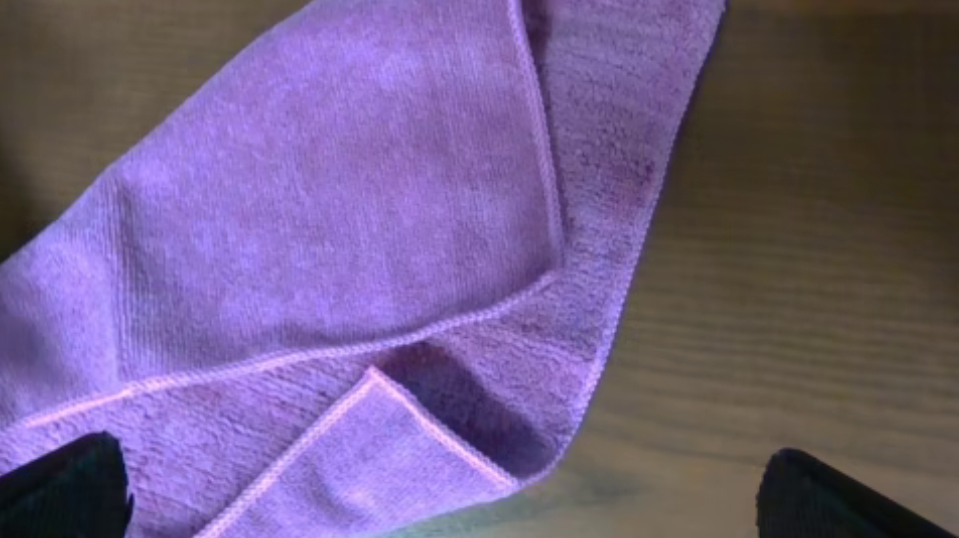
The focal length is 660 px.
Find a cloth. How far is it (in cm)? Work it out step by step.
Position in the image: (313, 303)
Opposite edges: (199, 92), (535, 478)
Size in the image = √((535 − 199)² + (478 − 92)²) = 512 px
Actual size ≈ 18.7 cm
Depth = focal length × actual size / size in the image = 660 × 18.7 / 512 = 24.1 cm
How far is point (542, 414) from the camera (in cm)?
23.7
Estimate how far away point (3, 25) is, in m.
0.277
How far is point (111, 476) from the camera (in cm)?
9.3
